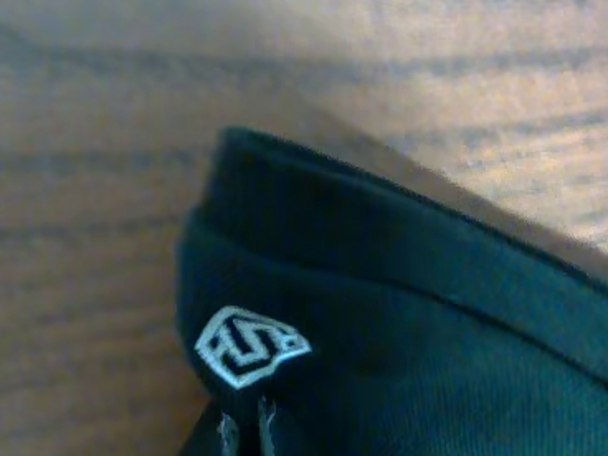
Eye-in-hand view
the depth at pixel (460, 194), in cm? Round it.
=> 11 centimetres
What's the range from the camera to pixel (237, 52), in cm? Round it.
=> 10 centimetres
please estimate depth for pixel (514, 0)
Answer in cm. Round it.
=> 11 centimetres
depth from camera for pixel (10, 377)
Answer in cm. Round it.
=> 9 centimetres
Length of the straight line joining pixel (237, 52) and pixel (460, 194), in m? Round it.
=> 0.05 metres
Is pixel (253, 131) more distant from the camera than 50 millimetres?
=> yes
